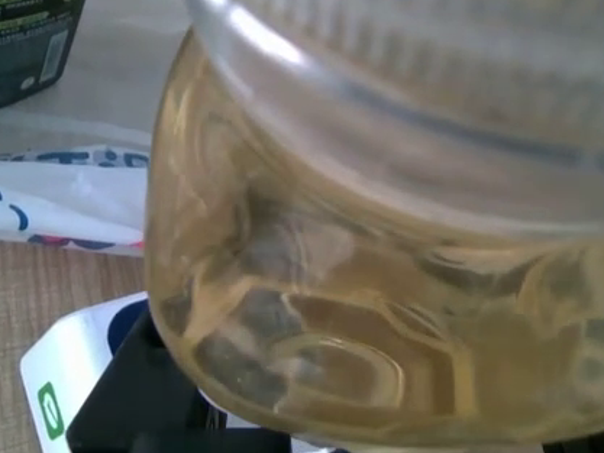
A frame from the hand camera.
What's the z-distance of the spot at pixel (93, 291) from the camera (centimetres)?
About 21.8 centimeters.
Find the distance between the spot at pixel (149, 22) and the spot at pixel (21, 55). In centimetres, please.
About 10.3 centimeters.
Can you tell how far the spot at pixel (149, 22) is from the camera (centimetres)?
About 30.0 centimeters.
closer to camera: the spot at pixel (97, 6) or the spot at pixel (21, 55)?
The spot at pixel (21, 55).
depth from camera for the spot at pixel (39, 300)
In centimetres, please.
About 20.4 centimeters.
